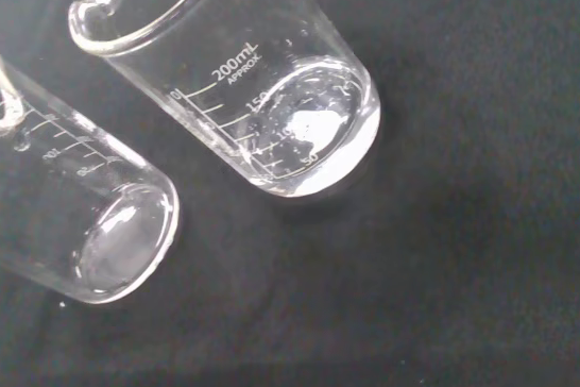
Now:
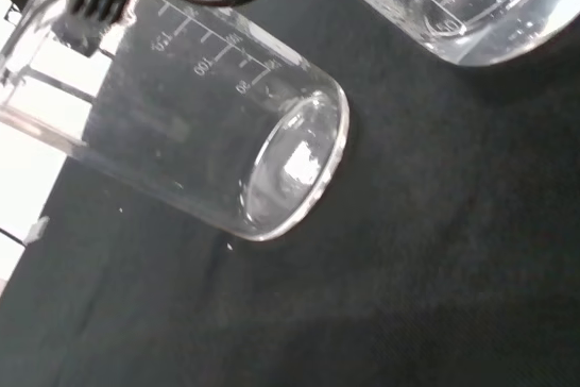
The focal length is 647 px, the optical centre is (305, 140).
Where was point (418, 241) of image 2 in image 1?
[233, 317]
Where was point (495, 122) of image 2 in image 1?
[289, 238]
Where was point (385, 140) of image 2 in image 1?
[208, 235]
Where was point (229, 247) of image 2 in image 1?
[63, 305]
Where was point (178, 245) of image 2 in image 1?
[0, 296]
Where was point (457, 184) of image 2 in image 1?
[262, 278]
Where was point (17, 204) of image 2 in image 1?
out of view
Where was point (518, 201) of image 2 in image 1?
[302, 296]
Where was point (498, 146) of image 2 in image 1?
[291, 255]
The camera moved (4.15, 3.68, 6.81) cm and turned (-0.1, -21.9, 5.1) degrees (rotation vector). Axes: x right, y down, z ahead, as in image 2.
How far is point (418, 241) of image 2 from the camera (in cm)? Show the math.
Match in image 1: (233, 317)
Lens distortion: small
Without the rotation = (233, 317) rotated by (0.1, 21.9, -5.1) degrees = (502, 317)
Disparity in x = 502 − 418 = 84 px
Pixels from centre = 502 − 305 = 197 px
Depth = (focal length × move right − pixels from centre × move ahead) ÷ disparity = (647 × 4.15 − 197 × 6.81) ÷ 84 = (2685.05 − 1341.57) ÷ 84 = 1343.48 ÷ 84 = 16.0 cm
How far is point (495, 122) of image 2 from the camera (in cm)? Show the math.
Match in image 1: (289, 238)
Lens distortion: small
Without the rotation = (289, 238) rotated by (0.1, 21.9, -5.1) degrees = (556, 233)
Disparity in y = 233 − 122 = 111 px
Pixels from centre = 233 − 140 = 93 px
Depth = (focal length × move down − pixels from centre × move ahead) ÷ disparity = (647 × 3.68 − 93 × 6.81) ÷ 111 = (2380.96 − 633.33) ÷ 111 = 1747.63 ÷ 111 = 15.7 cm
